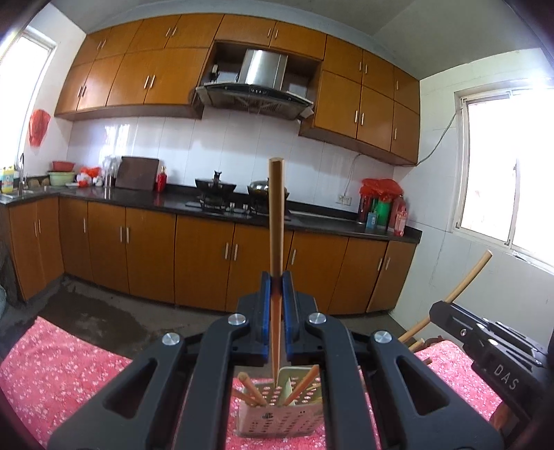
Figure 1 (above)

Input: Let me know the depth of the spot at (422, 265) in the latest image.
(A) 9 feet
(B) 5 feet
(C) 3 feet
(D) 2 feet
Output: B
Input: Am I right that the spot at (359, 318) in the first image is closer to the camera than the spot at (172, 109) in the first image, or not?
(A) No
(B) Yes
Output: A
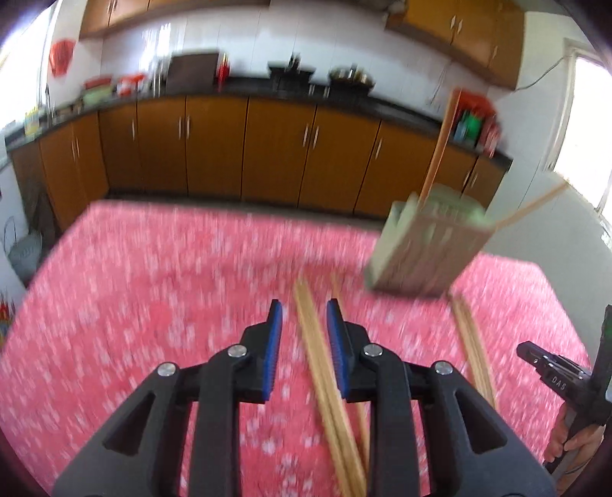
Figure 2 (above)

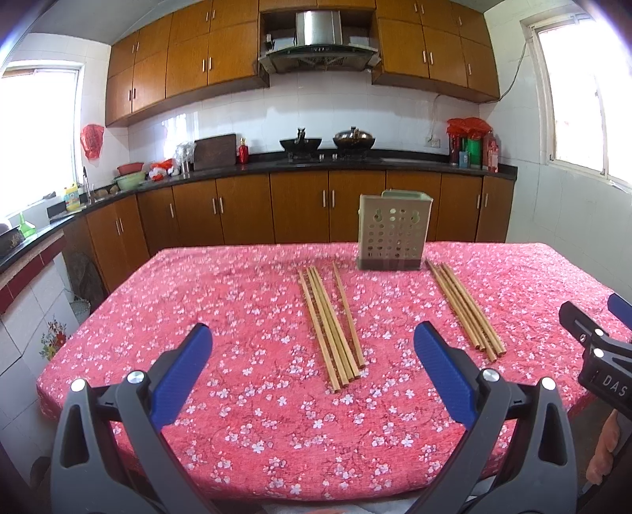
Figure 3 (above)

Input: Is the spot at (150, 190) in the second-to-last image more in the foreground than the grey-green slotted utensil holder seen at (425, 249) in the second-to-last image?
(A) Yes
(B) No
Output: B
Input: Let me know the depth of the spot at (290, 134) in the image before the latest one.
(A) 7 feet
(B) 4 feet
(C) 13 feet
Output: B
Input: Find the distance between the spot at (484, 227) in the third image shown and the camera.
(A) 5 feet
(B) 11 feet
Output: A
